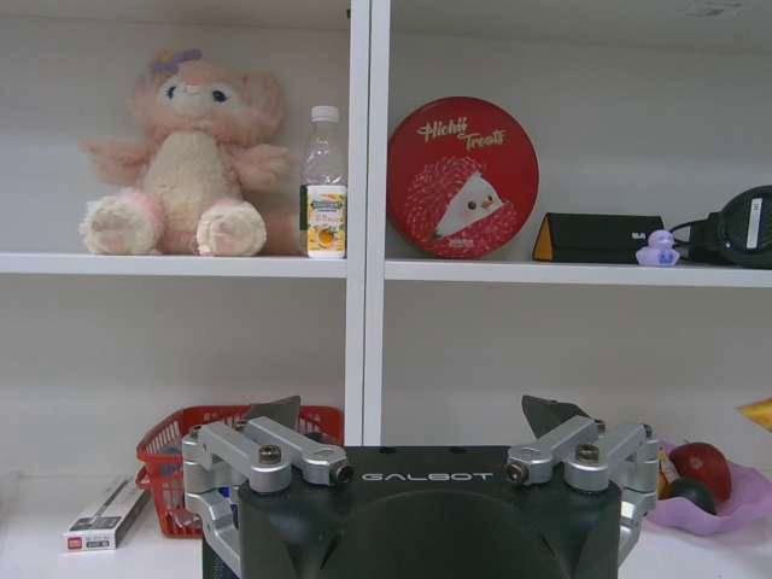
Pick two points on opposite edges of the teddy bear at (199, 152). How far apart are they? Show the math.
True span ≈ 24.3 cm
Endpoints: (85, 151), (287, 153)
Span in pixels = √((287 − 85)² + (153 − 151)²) = 202 px
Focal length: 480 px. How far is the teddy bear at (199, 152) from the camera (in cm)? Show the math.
Depth = focal length × true span / span in pixels = 480 × 24.3 / 202 = 57.7 cm
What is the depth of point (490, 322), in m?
0.74
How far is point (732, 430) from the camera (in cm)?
78.7
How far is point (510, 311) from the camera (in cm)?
74.2
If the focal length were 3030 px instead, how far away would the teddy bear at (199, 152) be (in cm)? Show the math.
Depth = focal length × true span / span in pixels = 3030 × 24.3 / 202 = 364.5 cm
